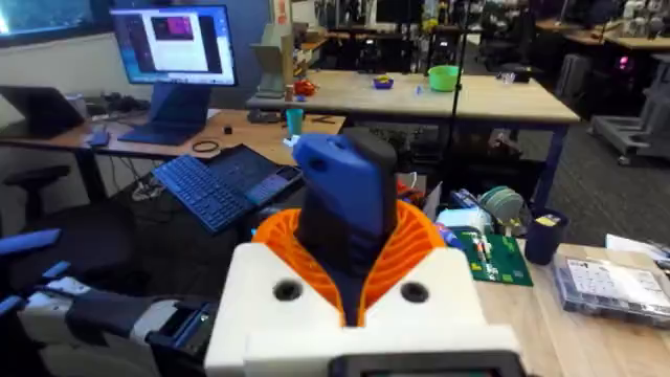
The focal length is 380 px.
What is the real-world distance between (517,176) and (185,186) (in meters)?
1.89

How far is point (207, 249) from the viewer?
88.48 inches

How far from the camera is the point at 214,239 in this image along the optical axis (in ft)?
7.69

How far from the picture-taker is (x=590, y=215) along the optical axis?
8.592ft

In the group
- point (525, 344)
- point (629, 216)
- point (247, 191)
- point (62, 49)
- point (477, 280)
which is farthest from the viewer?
point (629, 216)

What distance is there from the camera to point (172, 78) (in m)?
1.93

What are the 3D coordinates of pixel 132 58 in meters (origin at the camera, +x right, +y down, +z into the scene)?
(-1.042, -0.630, 1.925)

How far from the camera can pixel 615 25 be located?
4.58 metres

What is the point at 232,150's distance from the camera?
1.30 meters

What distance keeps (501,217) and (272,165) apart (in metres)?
0.71

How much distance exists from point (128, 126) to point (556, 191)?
2909 mm

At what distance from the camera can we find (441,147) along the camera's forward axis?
110.79 inches

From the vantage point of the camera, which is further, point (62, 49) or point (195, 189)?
point (62, 49)

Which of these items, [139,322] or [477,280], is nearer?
[139,322]

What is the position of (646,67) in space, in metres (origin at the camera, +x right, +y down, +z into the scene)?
(3.377, -1.274, 4.208)

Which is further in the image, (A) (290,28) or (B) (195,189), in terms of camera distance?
(A) (290,28)

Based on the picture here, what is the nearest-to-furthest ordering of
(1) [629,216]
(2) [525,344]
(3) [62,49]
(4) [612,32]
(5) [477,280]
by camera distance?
(2) [525,344]
(5) [477,280]
(3) [62,49]
(1) [629,216]
(4) [612,32]

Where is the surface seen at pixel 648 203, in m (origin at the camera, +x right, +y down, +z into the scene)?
(2.223, 0.148, 2.751)

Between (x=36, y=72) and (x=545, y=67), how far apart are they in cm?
590.0

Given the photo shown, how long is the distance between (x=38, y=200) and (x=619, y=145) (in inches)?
170.19

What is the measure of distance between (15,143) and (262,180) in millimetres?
1333

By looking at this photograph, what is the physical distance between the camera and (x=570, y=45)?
5.26 m

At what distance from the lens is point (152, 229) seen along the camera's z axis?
2.44 meters
